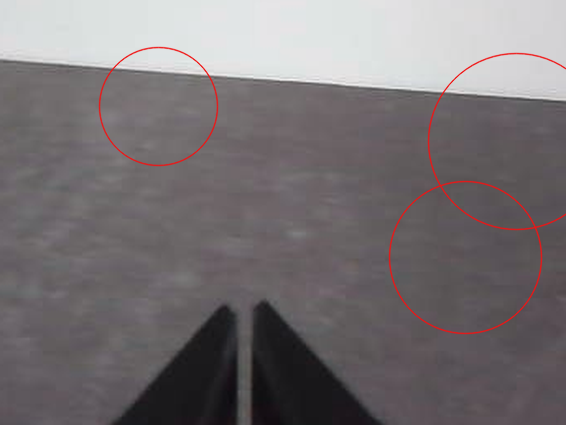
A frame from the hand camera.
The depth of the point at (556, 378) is 40.4 centimeters.
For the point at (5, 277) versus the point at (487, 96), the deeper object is the point at (487, 96).
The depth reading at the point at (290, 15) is 71.8 centimeters.
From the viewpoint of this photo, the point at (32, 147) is 60.2 centimeters away.
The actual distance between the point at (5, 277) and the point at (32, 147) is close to 18.1 centimeters.
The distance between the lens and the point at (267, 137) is 63.7 centimeters.
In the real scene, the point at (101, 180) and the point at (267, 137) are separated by 15.2 centimeters, point to point.
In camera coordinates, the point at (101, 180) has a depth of 56.1 centimeters.
